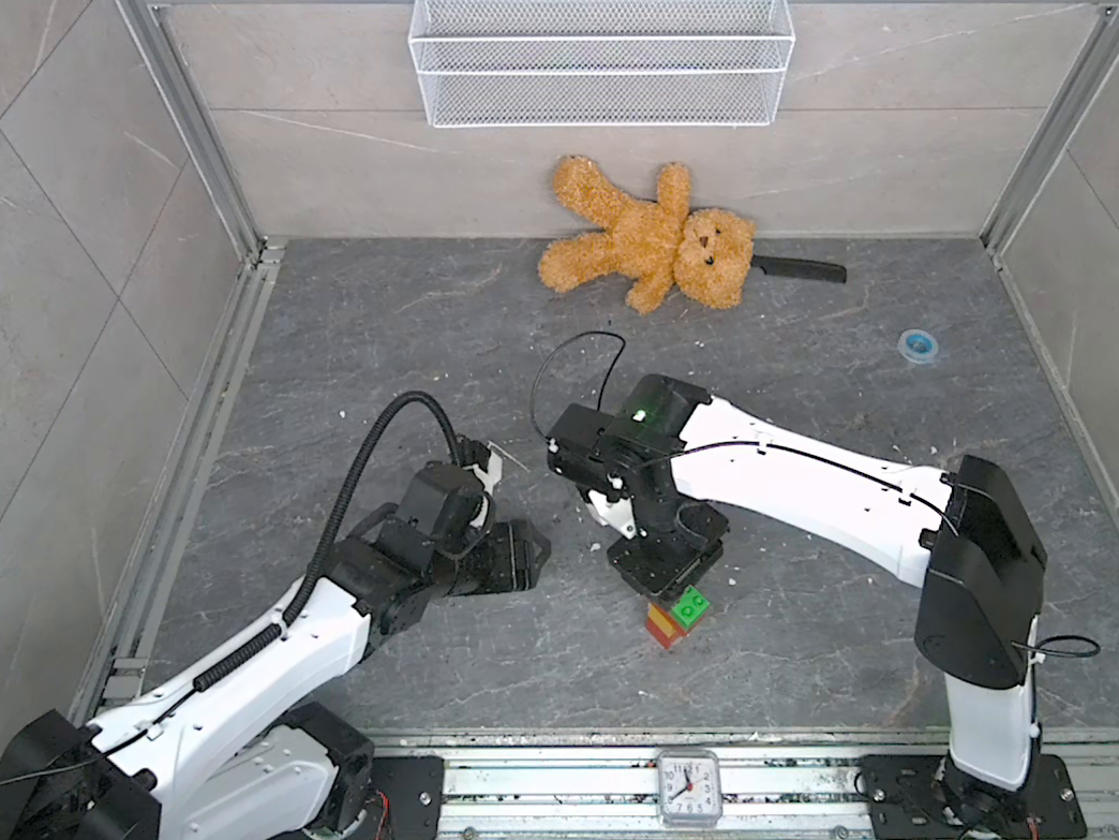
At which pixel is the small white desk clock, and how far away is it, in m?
(690, 790), 0.744 m
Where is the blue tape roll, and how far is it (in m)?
(916, 345), 1.101 m
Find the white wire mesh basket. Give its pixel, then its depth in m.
(735, 58), 0.908 m
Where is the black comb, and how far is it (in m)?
(832, 271), 1.199 m
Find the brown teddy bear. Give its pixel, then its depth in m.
(665, 249), 1.136 m
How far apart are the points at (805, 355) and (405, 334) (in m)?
0.57
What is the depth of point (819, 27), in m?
0.99
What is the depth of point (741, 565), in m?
0.91
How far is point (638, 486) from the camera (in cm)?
58.0
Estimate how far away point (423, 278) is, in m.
1.19
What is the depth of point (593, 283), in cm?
116.0
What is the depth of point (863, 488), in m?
0.50
